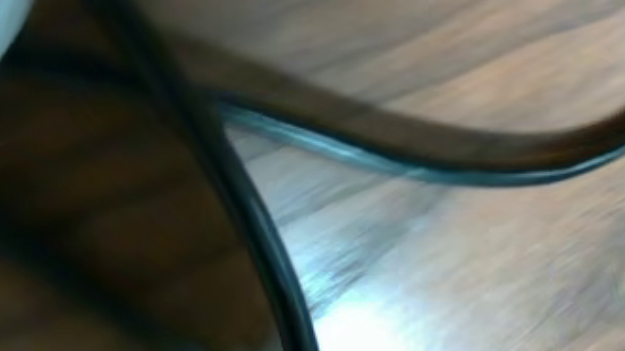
Measured from the camera, is the point at column 484, row 170 farther than the point at column 19, row 346?
A) Yes
B) No
-> A
Which one's further back, the point at column 501, row 206 or the point at column 174, row 148?
A) the point at column 501, row 206
B) the point at column 174, row 148
-> A
How far do you reckon the point at column 174, row 148 is from the point at column 501, row 206?
A) 3 centimetres
B) 11 centimetres
C) 6 centimetres
-> C
depth from camera for the point at column 591, row 238
A) 8 centimetres
B) 12 centimetres
-> B
how far the point at column 19, row 346 from the point at column 420, row 240
A) 6 centimetres
B) 3 centimetres
C) 5 centimetres
-> A
